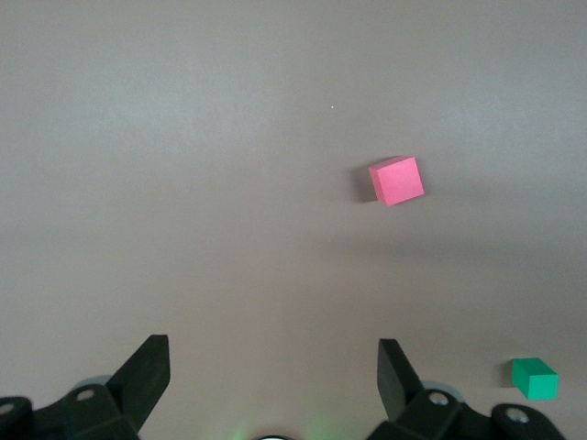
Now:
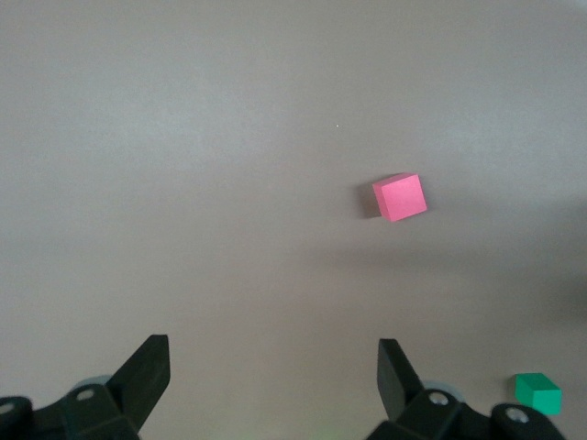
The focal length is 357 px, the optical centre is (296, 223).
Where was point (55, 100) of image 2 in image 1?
[41, 81]
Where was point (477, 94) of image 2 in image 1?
[477, 74]
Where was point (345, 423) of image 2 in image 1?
[341, 407]
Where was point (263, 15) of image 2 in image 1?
out of view
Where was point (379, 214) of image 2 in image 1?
[375, 198]
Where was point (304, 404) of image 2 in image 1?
[300, 390]
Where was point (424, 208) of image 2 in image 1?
[421, 192]
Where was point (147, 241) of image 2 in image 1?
[139, 227]
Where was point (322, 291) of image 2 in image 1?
[317, 276]
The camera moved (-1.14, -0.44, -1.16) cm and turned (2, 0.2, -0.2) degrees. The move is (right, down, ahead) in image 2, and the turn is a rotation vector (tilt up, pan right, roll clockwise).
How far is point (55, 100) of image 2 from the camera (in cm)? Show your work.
Same point in image 1: (41, 81)
Lens distortion: small
With the camera's turn undone = (41, 81) rotated by (-2, -0.2, 0.2) degrees = (43, 94)
Disparity in x = 43 − 55 = -12 px
Pixels from centre = 43 − 296 = -253 px
Depth = (focal length × move right − pixels from centre × move ahead) ÷ disparity = (357 × (-1.14) − (-253) × (-1.16)) ÷ (-12) = (-406.98 − 293.48) ÷ (-12) = -700.46 ÷ (-12) = 58.4 cm
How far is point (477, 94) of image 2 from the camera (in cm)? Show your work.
Same point in image 1: (477, 74)
Lens distortion: small
With the camera's turn undone = (477, 74) rotated by (-2, -0.2, 0.2) degrees = (473, 89)
Disparity in y = 89 − 94 = -5 px, too small to triangulate
Depth ≈ 57.6 cm
